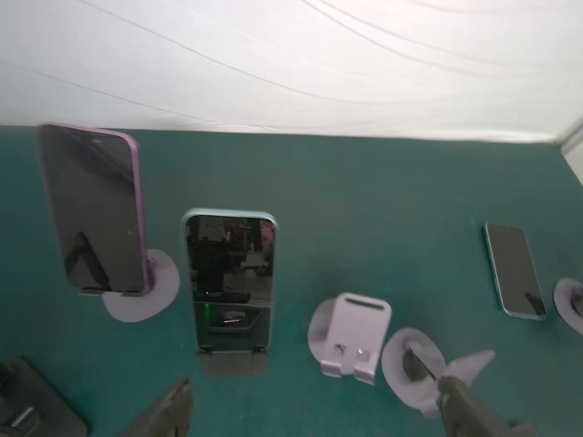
In the picture, if the teal-edged phone seen at column 230, row 279 slid a little to the right, would the sideways gap between the teal-edged phone seen at column 230, row 279 and the purple phone seen at column 95, row 209 widen?
a) no b) yes
Answer: b
If the image is given a quarter turn clockwise, would the teal-edged phone seen at column 230, row 279 end up below or above the purple phone seen at column 95, row 209?
a) below b) above
Answer: a
